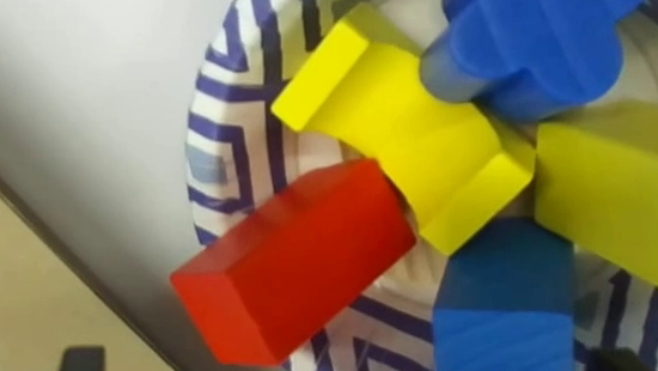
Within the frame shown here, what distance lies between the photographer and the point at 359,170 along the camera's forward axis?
0.24 m

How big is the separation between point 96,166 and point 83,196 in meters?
0.01

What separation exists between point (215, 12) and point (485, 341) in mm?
128

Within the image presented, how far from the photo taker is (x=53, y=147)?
0.967 ft

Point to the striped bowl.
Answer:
(238, 98)

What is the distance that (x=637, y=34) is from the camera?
0.24 m

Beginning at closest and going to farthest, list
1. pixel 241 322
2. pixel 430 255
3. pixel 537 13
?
pixel 537 13 → pixel 241 322 → pixel 430 255

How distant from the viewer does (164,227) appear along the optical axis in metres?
0.29

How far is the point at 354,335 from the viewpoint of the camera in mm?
261

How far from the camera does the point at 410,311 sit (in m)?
0.27

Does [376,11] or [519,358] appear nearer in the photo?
[519,358]

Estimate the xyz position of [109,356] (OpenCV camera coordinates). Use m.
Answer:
(-0.063, 0.049, 0.243)

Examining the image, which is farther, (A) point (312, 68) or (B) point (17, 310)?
(B) point (17, 310)

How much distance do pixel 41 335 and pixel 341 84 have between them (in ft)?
0.36

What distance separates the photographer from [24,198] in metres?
0.30

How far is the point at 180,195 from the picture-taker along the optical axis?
289 millimetres

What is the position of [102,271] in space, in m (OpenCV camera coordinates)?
(-0.081, 0.030, 0.306)

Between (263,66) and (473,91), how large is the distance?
2.15 inches
